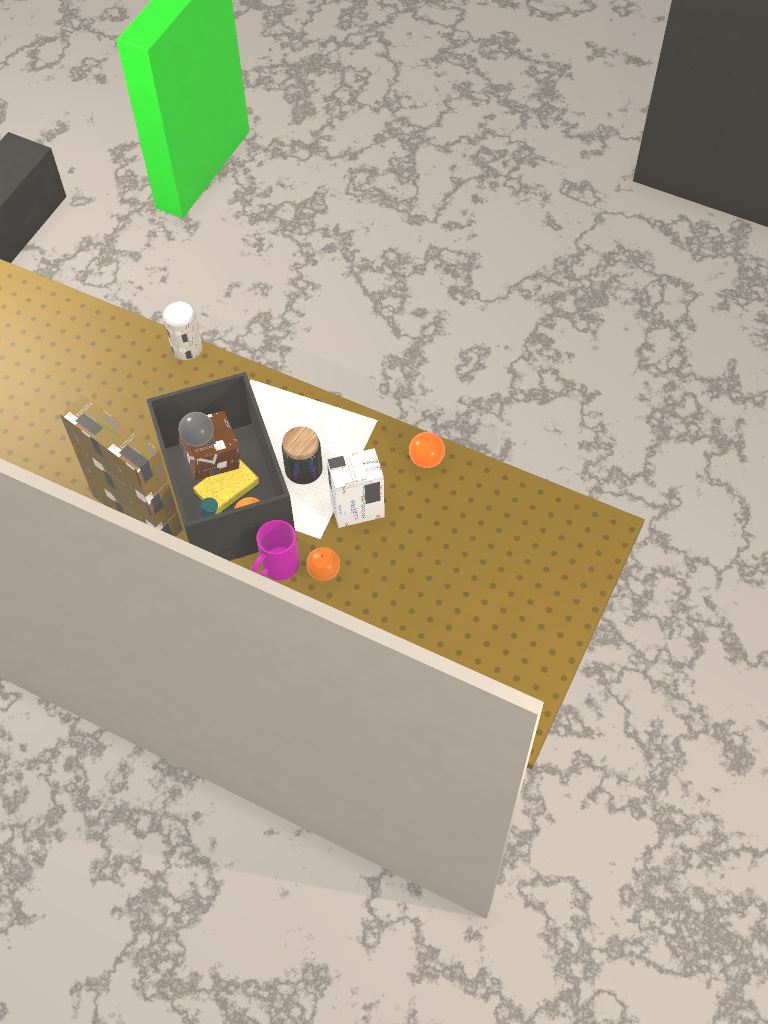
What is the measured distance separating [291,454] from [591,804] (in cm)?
106.6

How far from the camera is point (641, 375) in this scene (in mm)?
3435

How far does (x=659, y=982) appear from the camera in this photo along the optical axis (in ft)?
8.700

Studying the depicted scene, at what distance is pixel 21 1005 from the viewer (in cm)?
264.3

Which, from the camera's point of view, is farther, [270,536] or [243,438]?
[243,438]

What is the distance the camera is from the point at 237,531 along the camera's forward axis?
2.389 metres

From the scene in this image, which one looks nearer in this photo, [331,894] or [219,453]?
[219,453]

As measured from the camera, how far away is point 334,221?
12.224 feet

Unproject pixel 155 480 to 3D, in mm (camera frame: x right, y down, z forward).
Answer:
(-414, -57, 2311)

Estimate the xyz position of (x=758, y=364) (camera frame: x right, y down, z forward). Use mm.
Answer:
(1014, -399, 3449)

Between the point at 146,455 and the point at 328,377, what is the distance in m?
1.246

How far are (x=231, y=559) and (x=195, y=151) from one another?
164.4 cm

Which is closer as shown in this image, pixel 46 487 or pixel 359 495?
pixel 46 487

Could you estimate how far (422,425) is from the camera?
11.027 feet

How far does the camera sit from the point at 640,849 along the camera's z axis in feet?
9.159

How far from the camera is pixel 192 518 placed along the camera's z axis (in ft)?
8.258

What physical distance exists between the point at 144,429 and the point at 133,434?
356mm
